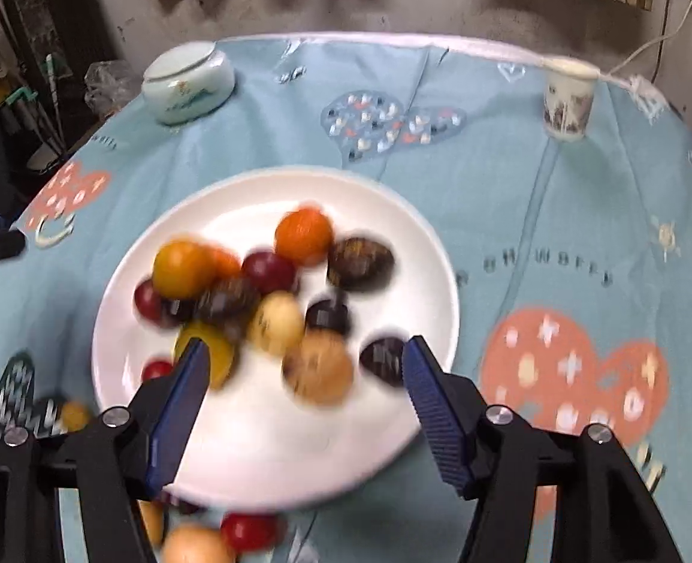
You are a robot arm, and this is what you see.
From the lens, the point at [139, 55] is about one hundred sixteen centimetres away.
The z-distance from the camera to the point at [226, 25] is ninety-nine centimetres.
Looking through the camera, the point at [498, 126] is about thirty-six centimetres away.
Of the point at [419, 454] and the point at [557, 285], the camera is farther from the point at [557, 285].
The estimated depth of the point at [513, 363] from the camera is twenty-two centimetres.
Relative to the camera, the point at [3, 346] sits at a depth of twenty-five centimetres.
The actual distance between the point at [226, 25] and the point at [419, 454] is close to one hundred thirty-four centimetres.
